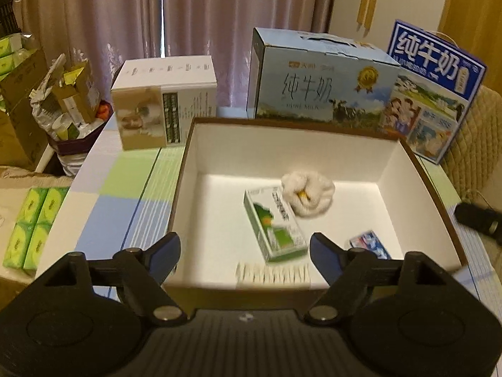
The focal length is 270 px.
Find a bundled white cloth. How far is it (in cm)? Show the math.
Location: (309, 191)
Edges: (308, 172), (308, 216)
Apparent span = 216 - 172 = 44 px
True span ≈ 6.8 cm
Distance from the camera = focal length · true span / apparent span = 270 · 6.8 / 44 = 41.7 cm
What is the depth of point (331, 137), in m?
0.399
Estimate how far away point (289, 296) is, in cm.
21.3
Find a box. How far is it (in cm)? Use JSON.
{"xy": [159, 96], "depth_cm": 41.1}
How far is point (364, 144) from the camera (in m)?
0.407
